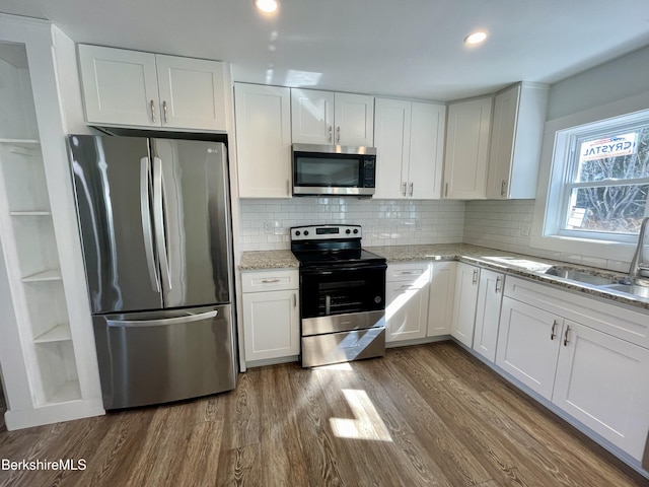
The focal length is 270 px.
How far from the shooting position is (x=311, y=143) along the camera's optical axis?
2398 millimetres

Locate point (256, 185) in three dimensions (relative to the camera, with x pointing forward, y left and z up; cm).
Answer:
(237, 60, 51)

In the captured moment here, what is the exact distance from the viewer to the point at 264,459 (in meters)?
1.52

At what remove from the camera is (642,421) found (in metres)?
1.37

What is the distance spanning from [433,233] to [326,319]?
5.69 feet

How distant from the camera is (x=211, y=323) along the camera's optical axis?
6.30ft

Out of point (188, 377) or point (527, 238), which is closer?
point (188, 377)

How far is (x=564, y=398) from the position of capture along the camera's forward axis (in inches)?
67.7

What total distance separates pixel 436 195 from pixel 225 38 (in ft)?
7.40

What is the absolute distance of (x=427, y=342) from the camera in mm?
2805

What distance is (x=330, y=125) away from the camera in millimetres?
2441

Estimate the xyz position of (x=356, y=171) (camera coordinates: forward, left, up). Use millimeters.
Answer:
(2506, -297, 665)

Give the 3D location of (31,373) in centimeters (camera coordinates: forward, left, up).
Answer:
(173, 187, -83)

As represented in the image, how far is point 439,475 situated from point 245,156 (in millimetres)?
2524

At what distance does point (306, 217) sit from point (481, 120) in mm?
1913

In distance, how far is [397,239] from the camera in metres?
3.08

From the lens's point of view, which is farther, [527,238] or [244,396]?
[527,238]

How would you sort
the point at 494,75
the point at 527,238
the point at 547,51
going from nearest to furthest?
1. the point at 547,51
2. the point at 494,75
3. the point at 527,238

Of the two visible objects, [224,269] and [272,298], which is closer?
[224,269]

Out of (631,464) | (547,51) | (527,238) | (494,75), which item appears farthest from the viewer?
(527,238)

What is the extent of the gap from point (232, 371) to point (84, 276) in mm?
1166

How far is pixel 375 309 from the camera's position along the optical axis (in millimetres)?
2436

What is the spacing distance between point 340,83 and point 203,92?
1100 millimetres
